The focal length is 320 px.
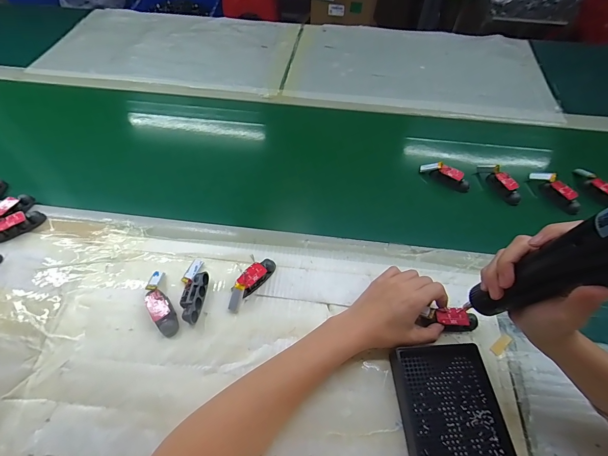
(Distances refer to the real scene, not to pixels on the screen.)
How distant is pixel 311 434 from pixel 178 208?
749 millimetres

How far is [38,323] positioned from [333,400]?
354mm

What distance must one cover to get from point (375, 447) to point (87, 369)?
0.318m

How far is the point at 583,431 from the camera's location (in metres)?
0.311

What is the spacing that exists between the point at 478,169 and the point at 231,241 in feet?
1.337

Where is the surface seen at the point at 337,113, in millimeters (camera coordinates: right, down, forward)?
(68, -231, 645)

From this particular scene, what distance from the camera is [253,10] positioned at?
186.7cm

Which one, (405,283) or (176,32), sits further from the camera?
(176,32)

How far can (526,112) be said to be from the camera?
66.5 centimetres

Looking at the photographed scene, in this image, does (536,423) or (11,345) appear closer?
(536,423)

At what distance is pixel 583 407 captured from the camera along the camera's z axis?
317 mm

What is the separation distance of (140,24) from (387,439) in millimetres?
1036

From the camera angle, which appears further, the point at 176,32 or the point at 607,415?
the point at 176,32

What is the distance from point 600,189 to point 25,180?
1.359 m

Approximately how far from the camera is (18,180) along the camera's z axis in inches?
37.85

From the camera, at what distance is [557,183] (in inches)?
18.85

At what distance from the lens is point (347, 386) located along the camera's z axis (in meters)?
0.345

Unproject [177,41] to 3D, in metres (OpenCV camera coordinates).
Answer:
(-0.305, -0.451, 0.777)

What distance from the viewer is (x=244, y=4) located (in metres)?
1.841

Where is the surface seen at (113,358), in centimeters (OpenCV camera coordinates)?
(-21.4, 14.6, 36.0)

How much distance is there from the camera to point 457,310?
37.3cm

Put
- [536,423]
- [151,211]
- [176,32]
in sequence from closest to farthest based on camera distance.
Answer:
[536,423], [176,32], [151,211]

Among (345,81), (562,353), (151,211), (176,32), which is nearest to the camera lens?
(562,353)
